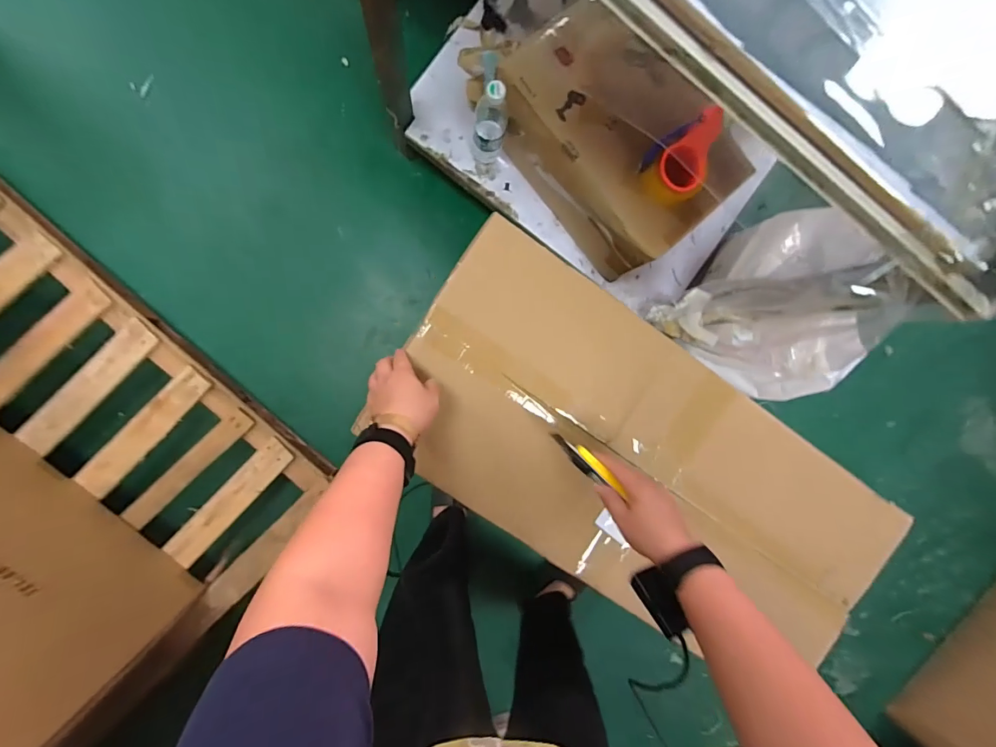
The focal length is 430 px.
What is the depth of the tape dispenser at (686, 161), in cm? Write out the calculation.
Endpoints: (640, 180), (723, 122)
Actual size ~ 17.5 cm
Apparent size = sqrt((723 - 640)**2 + (180 - 122)**2) = 101 px
Depth = focal length * actual size / apparent size = 430 * 17.5 / 101 = 74.5 cm
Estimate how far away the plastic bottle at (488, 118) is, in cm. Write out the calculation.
Endpoints: (494, 79), (485, 168)
Actual size ~ 17.6 cm
Apparent size = sqrt((494 - 485)**2 + (168 - 79)**2) = 89 px
Depth = focal length * actual size / apparent size = 430 * 17.6 / 89 = 85.0 cm
